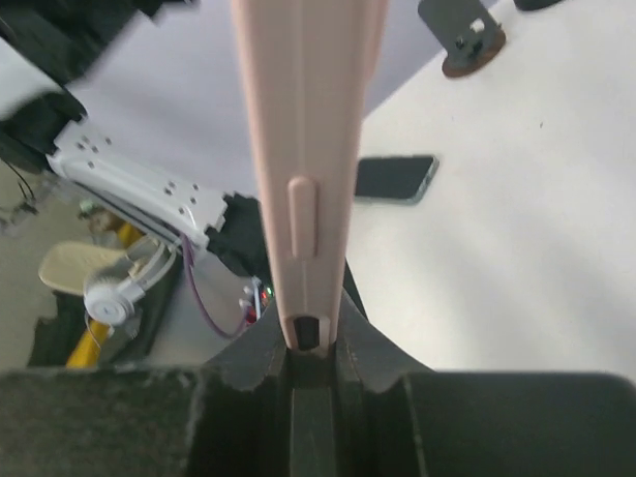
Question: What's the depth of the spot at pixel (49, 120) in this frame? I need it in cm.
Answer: 43 cm

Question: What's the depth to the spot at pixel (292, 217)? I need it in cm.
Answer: 7 cm

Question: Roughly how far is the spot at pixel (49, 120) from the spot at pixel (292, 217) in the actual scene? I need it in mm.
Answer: 481 mm

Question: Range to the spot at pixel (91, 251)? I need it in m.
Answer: 2.35 m

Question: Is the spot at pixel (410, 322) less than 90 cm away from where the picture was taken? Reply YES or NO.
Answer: YES

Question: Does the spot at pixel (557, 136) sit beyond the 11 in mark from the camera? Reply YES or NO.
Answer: YES

